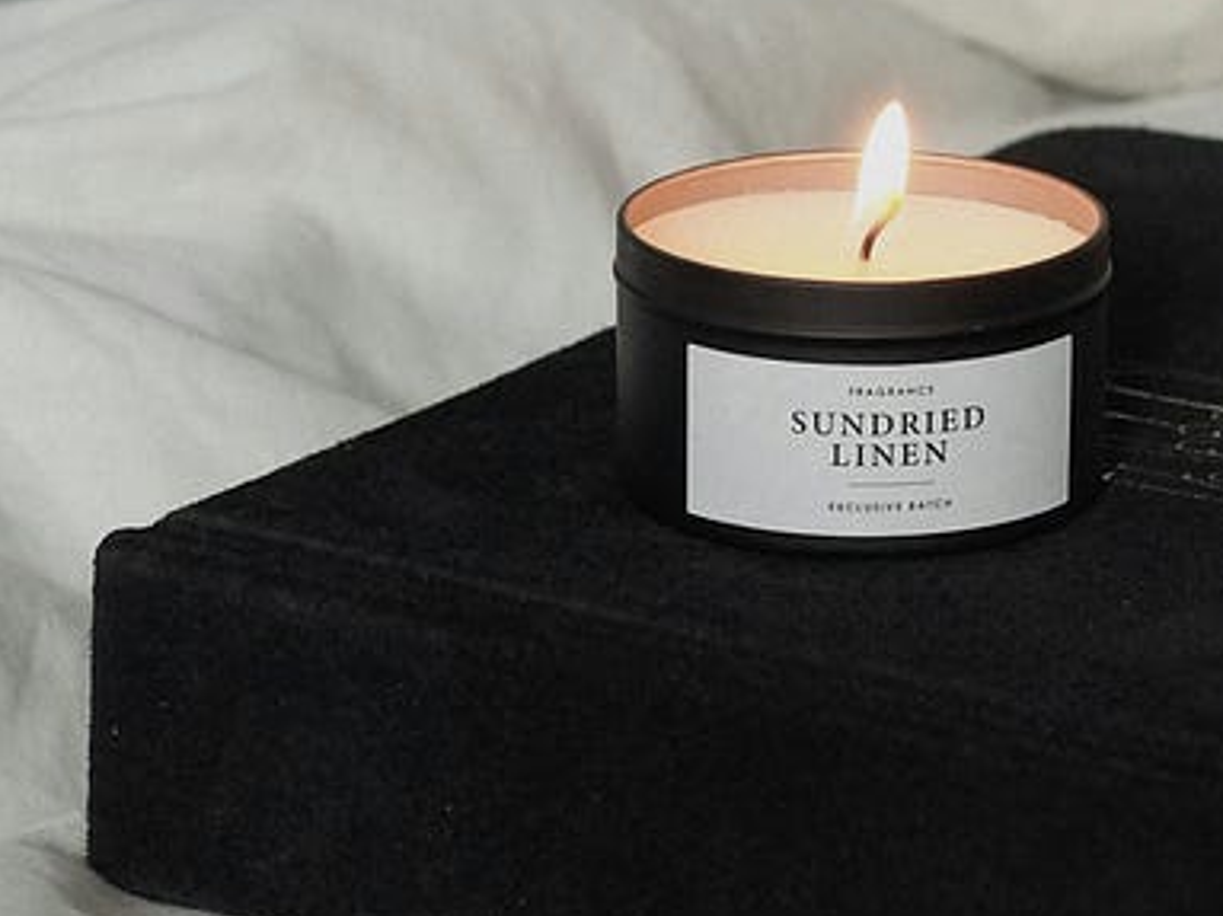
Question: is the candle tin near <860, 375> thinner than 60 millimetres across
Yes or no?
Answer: no

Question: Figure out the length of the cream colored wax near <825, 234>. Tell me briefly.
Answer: 72 millimetres end to end.

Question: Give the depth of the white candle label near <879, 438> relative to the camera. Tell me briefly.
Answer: 1052 millimetres, roughly.

